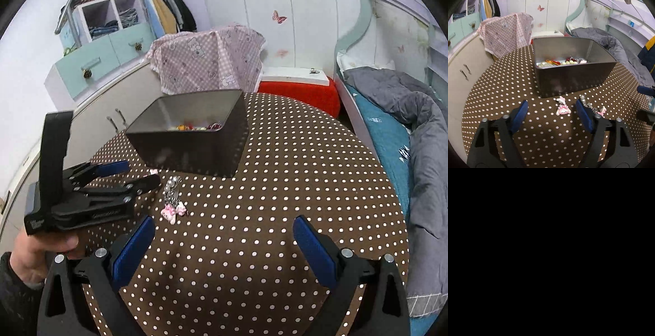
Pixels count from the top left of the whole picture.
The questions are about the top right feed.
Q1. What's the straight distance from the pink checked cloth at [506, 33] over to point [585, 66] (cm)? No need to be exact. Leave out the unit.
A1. 89

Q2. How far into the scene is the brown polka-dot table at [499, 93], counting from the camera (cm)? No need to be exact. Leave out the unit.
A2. 13

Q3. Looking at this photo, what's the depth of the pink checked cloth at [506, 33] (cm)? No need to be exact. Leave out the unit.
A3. 64

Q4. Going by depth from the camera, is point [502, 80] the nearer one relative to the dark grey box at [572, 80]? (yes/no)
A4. no

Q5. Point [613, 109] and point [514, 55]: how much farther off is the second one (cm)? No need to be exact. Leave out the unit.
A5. 10

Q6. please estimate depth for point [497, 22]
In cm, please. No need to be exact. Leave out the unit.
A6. 51

